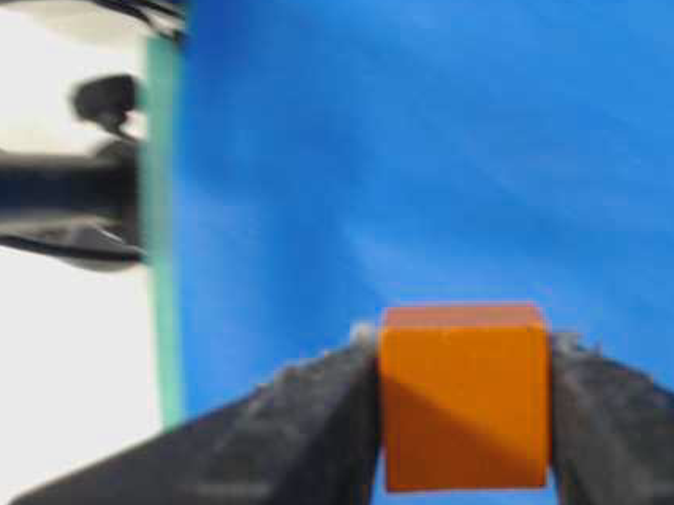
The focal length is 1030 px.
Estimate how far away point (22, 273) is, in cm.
39.7
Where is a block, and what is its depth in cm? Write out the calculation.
Location: (464, 369)
Edge pixels: (381, 399), (547, 393)
Span in pixels = sqrt((547 - 381)**2 + (399 - 393)**2) = 166 px
Physical span ~ 2.2 cm
Depth = focal length * physical span / span in pixels = 1030 * 2.2 / 166 = 13.7 cm
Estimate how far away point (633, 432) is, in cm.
10.9
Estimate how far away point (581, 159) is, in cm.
35.6
